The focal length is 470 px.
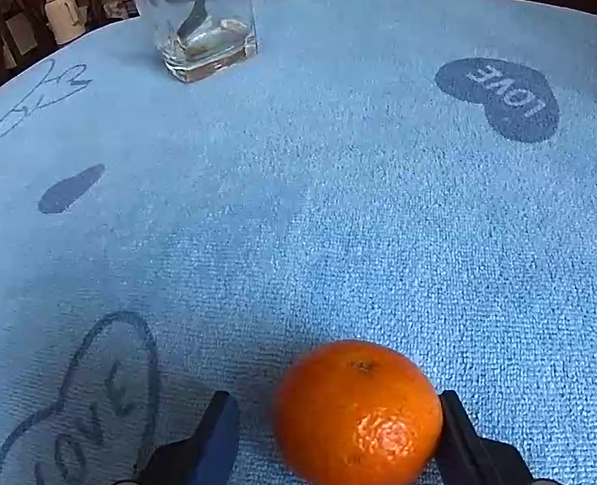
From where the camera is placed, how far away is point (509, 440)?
0.11 m

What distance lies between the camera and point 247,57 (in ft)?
0.91

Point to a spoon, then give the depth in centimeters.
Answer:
(194, 11), 24.8 centimeters

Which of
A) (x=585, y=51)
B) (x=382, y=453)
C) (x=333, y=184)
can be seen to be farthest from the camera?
(x=585, y=51)

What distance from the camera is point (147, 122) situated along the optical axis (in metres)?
0.24

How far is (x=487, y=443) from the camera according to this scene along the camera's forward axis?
86 mm

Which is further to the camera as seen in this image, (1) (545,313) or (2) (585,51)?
(2) (585,51)

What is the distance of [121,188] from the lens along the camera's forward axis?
202 millimetres

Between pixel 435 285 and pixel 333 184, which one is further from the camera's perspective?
pixel 333 184

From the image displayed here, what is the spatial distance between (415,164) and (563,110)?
8.9 cm

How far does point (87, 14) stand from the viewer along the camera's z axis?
1930 millimetres

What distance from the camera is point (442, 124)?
198 millimetres

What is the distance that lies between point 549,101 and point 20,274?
258 millimetres

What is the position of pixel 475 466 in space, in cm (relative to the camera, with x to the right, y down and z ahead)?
(3.3, 4.2, 7.8)

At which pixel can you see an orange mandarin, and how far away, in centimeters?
(358, 420), 9.0 centimeters

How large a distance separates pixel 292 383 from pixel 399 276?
2.37 inches

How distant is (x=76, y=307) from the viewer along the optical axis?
0.522ft

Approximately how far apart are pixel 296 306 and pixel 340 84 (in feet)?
0.45

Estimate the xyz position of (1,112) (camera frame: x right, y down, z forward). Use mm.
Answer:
(-227, -103, 300)
